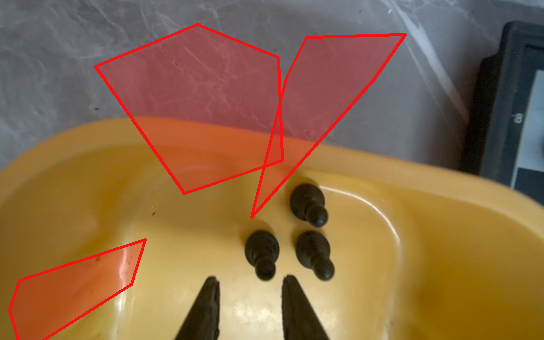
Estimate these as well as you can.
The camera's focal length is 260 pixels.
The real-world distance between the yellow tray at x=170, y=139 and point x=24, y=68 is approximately 11.5 cm.
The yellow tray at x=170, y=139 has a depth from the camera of 5.5 cm.
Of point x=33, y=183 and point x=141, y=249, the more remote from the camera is point x=141, y=249.
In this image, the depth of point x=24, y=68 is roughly 11.0 cm.
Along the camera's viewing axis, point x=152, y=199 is 12.0 cm out.
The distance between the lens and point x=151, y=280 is 12.6 cm.
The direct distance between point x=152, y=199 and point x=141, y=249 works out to 2.3 cm.
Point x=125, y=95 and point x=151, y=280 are 8.3 cm apart.
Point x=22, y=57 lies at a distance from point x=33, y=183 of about 9.6 cm.
